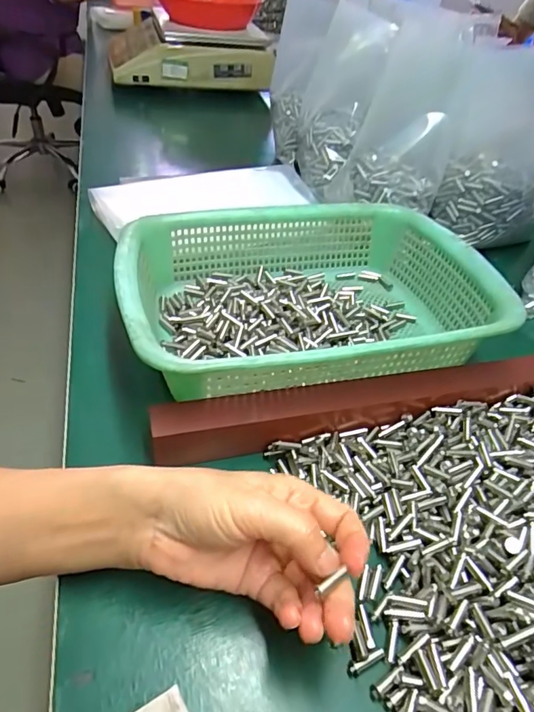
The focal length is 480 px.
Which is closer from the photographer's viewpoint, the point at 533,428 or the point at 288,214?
the point at 533,428

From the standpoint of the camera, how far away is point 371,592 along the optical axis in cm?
27.4

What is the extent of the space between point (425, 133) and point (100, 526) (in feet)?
1.679

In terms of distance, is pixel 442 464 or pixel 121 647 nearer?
pixel 121 647

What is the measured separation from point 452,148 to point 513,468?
0.401m

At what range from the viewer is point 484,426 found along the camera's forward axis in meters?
0.353

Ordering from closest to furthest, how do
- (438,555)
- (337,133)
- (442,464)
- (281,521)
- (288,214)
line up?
(281,521) → (438,555) → (442,464) → (288,214) → (337,133)

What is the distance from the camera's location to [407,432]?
0.348 m

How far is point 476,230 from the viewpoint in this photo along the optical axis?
0.566 meters

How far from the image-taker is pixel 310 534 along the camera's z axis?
0.223m

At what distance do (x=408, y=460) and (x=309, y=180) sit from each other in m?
0.463

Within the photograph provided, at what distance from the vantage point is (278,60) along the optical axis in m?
0.710

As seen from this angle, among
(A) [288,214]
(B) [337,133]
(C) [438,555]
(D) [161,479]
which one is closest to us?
(D) [161,479]

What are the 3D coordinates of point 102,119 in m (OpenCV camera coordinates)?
(-0.322, -0.465, 0.936)

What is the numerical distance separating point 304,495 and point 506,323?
0.200 meters

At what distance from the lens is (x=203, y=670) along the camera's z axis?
0.790 ft

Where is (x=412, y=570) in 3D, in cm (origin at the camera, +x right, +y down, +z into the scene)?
(8.5, 12.4, 27.7)

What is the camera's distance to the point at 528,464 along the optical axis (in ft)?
1.102

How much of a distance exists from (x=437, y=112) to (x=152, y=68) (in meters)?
0.629

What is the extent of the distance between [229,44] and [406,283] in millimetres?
735

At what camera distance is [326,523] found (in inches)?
10.03

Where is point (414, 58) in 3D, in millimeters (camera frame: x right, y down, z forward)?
(151, -304, 482)

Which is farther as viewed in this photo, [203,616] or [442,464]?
[442,464]
